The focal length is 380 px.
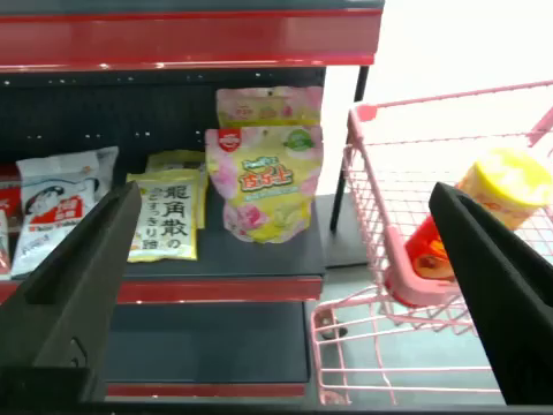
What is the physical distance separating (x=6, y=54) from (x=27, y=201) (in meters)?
0.421

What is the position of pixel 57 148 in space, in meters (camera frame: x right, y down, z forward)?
(-0.442, -0.119, 0.737)

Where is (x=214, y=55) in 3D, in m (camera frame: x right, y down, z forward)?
(-0.048, -0.116, 0.289)

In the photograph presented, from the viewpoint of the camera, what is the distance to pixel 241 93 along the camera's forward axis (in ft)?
1.923

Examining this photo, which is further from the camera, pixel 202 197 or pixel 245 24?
pixel 202 197

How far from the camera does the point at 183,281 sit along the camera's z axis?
592mm

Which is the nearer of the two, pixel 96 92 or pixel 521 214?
pixel 521 214

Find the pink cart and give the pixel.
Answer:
(429, 150)

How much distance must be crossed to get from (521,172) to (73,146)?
2.433 feet

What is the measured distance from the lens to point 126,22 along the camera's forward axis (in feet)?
0.905

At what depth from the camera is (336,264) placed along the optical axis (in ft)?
3.886

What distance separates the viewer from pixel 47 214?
61.4 centimetres

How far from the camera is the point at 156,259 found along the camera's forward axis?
23.68 inches

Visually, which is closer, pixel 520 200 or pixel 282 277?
pixel 520 200

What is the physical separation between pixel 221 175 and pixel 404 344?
0.762 meters

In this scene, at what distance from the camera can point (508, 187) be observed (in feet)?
1.034

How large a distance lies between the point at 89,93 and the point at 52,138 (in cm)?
14.6

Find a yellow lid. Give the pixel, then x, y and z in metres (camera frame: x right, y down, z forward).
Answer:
[520, 175], at (0.197, -0.026, 0.320)

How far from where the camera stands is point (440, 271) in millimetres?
396
